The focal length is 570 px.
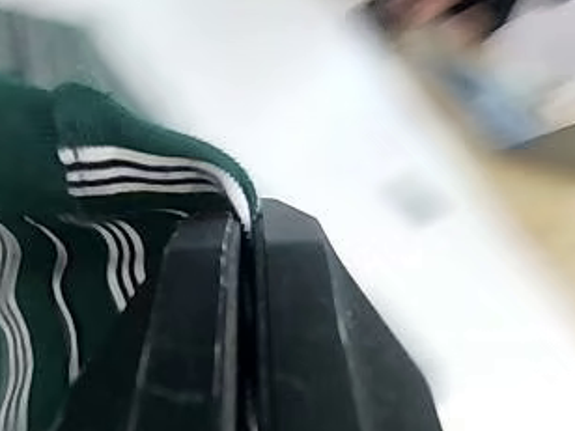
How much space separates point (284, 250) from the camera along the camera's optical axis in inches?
2.96

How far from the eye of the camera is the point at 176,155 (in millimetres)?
91

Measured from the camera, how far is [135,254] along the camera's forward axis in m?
0.097

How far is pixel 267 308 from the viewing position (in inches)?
2.61

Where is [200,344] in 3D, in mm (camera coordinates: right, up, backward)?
(-10, -14, -62)

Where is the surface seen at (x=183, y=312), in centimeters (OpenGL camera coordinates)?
(-1.2, -1.1, -6.5)

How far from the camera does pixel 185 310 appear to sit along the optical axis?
6.5 cm

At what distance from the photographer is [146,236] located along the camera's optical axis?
0.095 meters

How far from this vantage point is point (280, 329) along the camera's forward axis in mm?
64

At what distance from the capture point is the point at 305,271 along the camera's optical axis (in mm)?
72

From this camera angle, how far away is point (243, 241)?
8.3 centimetres

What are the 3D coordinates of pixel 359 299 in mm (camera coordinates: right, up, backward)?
(9, -10, -71)

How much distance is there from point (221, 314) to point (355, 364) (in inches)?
0.62
